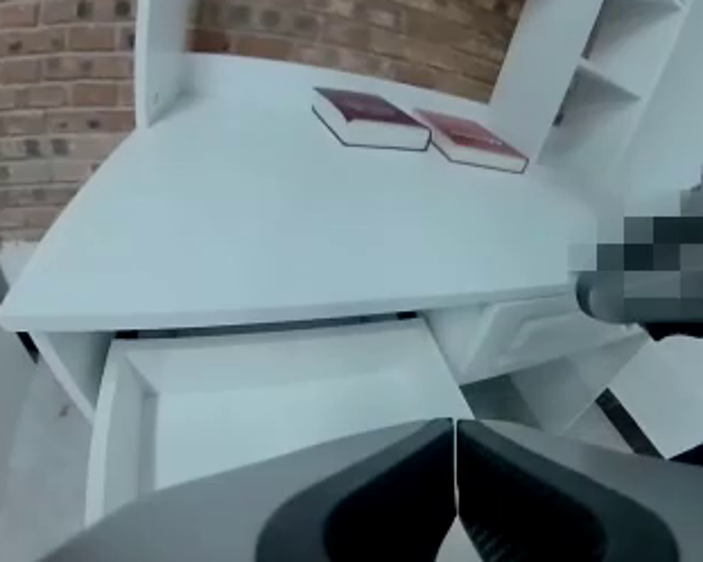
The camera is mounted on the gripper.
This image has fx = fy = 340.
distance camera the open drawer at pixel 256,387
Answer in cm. 41.2 cm from the camera.
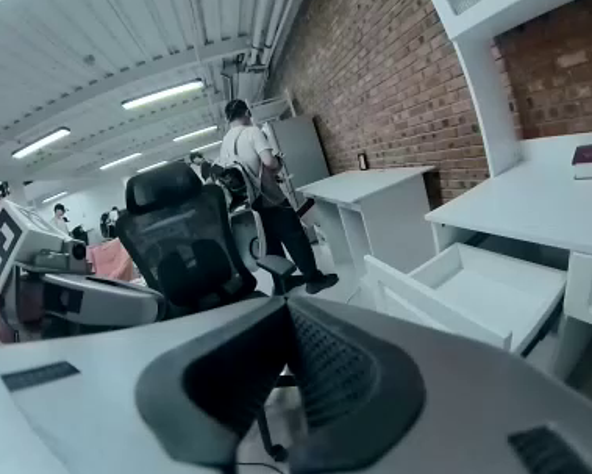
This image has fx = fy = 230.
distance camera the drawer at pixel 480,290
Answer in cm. 56.4 cm from the camera.
